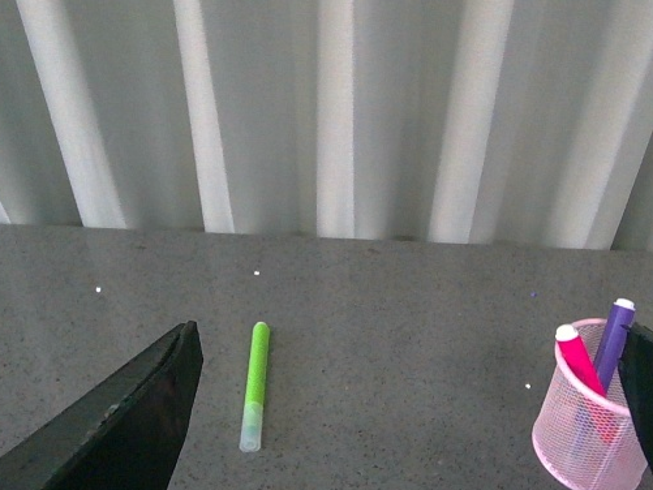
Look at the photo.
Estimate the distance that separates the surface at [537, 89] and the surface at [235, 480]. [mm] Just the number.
500
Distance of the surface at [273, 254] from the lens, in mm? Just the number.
639
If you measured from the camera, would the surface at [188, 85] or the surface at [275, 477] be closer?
surface at [275, 477]
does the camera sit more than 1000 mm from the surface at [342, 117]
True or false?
False.
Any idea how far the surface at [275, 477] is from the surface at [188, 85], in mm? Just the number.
400
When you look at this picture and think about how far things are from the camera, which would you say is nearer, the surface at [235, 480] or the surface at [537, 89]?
surface at [235, 480]
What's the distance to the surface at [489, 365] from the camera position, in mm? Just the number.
480
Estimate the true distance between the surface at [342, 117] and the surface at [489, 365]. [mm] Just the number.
303
